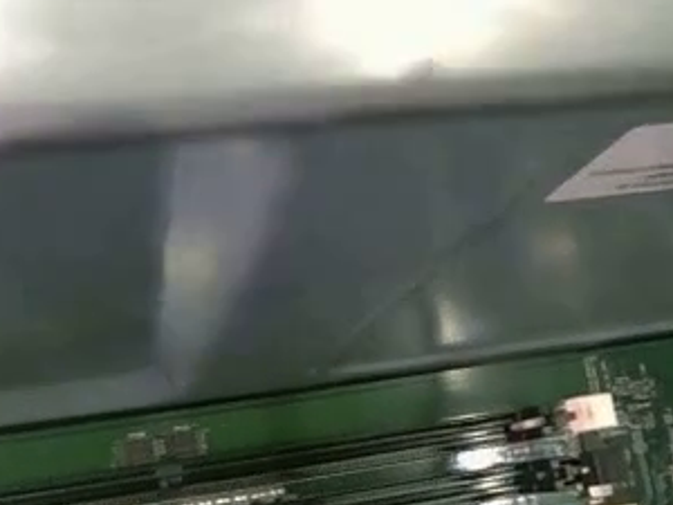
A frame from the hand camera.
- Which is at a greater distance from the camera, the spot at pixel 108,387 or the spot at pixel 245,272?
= spot at pixel 108,387
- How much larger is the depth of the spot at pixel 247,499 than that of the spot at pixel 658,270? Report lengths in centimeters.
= 5
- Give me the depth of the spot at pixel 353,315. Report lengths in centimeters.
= 12
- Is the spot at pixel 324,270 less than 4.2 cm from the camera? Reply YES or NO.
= NO
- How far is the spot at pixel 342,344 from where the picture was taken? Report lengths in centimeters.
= 14
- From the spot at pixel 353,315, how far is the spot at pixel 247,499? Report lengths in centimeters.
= 6
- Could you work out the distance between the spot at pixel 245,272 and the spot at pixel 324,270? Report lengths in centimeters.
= 1
